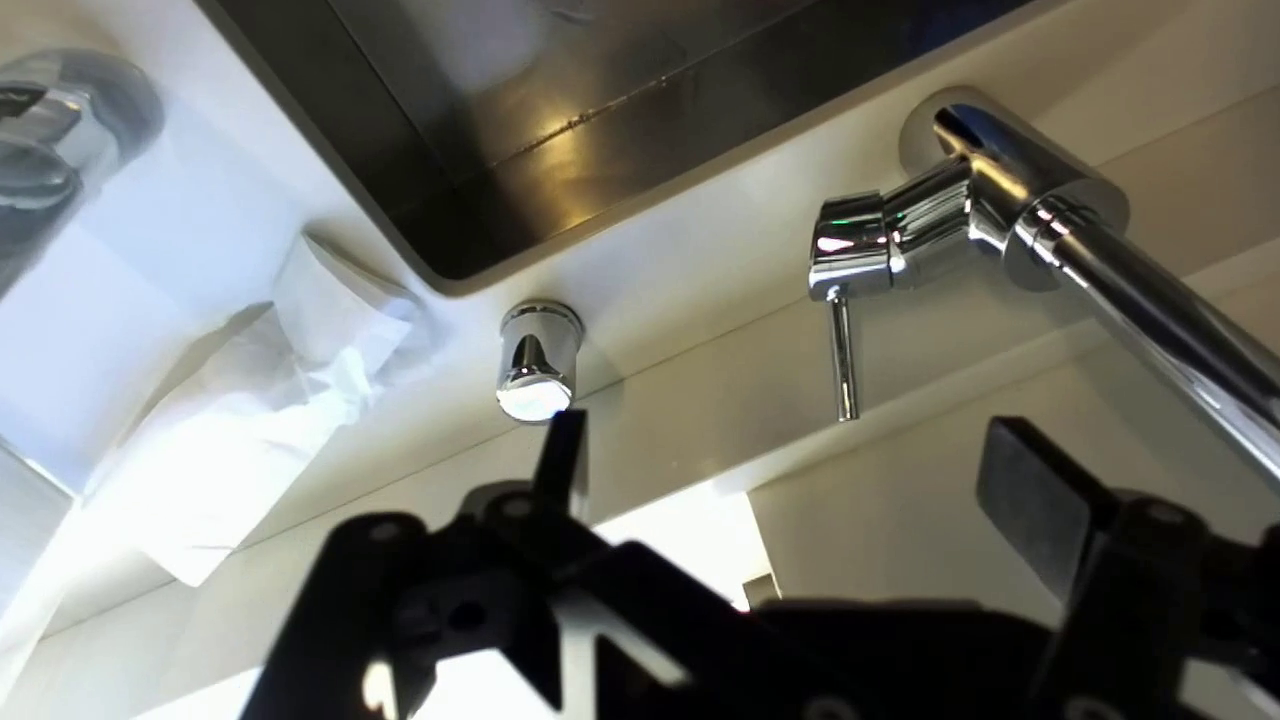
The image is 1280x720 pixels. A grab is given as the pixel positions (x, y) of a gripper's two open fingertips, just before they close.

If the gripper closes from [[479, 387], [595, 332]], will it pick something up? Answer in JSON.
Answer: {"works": true}

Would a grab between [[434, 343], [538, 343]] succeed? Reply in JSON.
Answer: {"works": false, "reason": "finger_hits_object"}

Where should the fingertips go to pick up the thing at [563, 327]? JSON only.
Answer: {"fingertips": [[476, 390], [592, 322]]}

